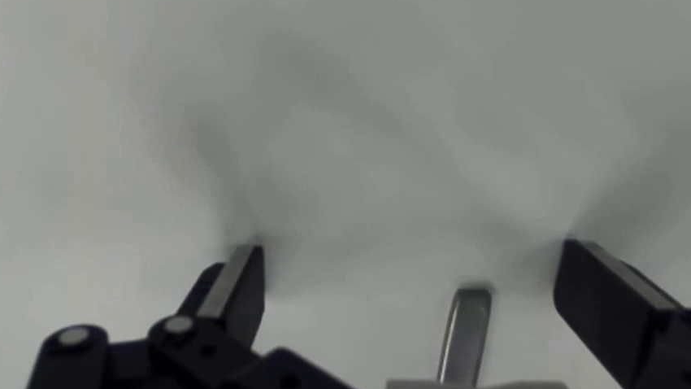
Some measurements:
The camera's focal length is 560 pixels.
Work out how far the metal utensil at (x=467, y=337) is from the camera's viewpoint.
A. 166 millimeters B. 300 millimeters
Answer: A
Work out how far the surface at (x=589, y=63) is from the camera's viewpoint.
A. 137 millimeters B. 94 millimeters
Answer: A
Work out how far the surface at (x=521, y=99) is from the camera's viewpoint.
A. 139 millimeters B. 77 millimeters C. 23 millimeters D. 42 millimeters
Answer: A
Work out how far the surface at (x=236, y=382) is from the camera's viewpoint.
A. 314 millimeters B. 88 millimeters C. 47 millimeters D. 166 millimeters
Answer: B
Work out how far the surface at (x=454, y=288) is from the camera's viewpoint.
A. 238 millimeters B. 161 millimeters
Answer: B
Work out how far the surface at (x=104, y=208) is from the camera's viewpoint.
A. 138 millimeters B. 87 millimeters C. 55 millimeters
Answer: A
